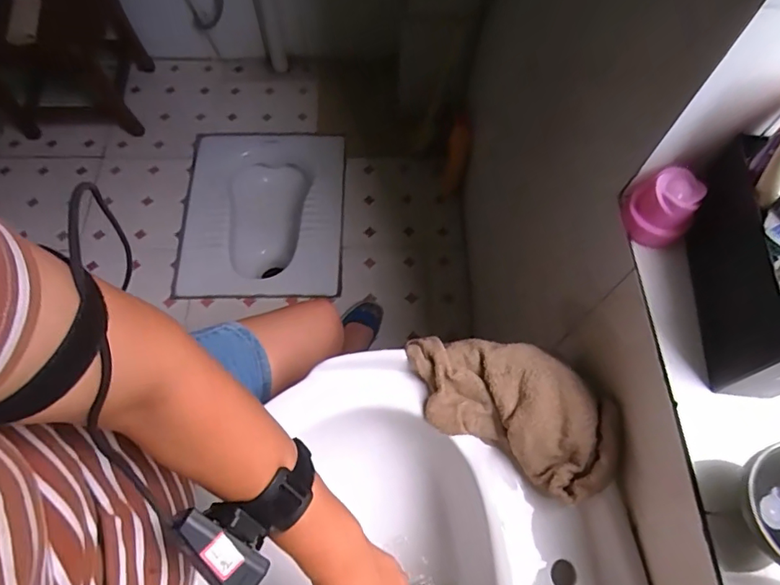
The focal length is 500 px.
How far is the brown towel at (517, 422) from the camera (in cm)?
52.2
